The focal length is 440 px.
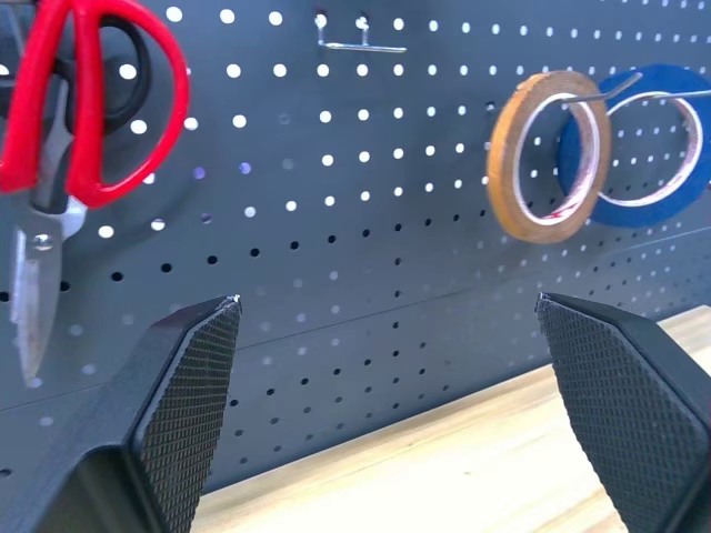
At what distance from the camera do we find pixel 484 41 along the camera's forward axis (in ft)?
0.87

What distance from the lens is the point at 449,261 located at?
0.32 m

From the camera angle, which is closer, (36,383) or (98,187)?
(98,187)

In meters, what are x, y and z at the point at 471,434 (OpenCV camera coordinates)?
(0.089, 0.126, 0.332)

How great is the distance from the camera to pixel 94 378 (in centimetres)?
23.9

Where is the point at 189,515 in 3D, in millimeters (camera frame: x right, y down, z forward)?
(-28, 41, 73)

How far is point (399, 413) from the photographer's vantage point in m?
0.35

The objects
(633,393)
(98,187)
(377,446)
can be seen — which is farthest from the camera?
(377,446)

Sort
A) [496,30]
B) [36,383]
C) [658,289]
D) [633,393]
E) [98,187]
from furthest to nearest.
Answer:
[658,289]
[496,30]
[36,383]
[98,187]
[633,393]

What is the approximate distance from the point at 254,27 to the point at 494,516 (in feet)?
1.01

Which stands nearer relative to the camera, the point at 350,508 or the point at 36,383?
the point at 36,383

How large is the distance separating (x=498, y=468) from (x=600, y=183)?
0.21 m

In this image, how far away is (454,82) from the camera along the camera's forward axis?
10.51 inches

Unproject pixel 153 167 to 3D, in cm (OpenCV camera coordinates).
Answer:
(-8.5, -4.3, 18.4)

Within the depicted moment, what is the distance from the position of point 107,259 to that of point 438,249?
0.20 m

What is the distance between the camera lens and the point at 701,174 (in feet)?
1.15

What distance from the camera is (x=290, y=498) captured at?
0.29 meters

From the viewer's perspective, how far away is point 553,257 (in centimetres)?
36.3

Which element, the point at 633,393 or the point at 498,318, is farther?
the point at 498,318

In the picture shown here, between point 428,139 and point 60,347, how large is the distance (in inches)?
9.32

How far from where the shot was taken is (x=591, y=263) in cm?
38.8

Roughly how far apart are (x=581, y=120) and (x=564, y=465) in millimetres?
234
